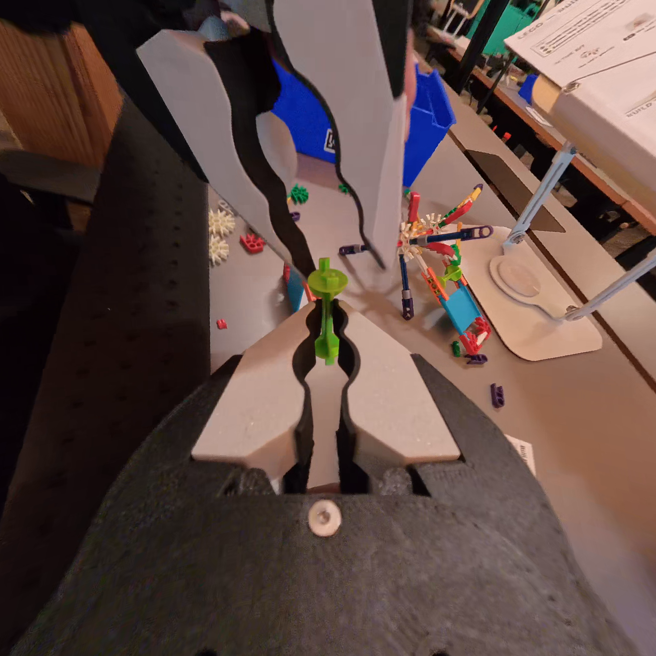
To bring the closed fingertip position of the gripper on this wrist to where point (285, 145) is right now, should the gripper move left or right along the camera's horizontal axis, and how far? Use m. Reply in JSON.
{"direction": "left", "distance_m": 0.022}

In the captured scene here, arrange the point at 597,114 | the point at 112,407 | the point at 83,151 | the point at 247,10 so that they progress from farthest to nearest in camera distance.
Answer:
the point at 83,151
the point at 597,114
the point at 112,407
the point at 247,10

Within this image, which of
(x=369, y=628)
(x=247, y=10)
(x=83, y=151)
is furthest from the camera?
(x=83, y=151)

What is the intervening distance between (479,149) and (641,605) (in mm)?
744

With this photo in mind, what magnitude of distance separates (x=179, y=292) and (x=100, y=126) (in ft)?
2.105

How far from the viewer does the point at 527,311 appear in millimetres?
354

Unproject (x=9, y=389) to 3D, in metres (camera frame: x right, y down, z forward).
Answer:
(-0.277, 0.053, 0.240)

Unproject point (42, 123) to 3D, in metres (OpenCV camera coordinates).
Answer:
(-0.572, -0.410, 0.551)

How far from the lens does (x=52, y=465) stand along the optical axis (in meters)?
0.152

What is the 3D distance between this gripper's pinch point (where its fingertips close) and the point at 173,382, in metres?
0.124

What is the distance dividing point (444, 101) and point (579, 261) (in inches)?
13.38

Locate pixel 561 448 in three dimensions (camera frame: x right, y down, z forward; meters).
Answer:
(0.222, 0.114, 0.262)

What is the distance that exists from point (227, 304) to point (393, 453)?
225 mm

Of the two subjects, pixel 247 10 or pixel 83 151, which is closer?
pixel 247 10

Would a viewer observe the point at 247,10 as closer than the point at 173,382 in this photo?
Yes

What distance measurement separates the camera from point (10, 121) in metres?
0.539

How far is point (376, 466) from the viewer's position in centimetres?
7.0

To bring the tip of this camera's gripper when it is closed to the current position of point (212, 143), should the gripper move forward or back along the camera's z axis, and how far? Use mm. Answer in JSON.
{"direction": "back", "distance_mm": 52}

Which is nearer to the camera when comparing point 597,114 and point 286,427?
point 286,427

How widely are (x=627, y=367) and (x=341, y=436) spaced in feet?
1.292

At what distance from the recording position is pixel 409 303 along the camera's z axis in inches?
11.30

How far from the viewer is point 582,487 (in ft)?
0.806

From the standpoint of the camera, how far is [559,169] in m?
0.319

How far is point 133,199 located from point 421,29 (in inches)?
121.20

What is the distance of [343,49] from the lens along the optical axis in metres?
0.074

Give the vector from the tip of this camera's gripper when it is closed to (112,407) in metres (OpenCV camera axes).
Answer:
(-0.136, 0.065, 0.020)

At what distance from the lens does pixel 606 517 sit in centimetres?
23.5
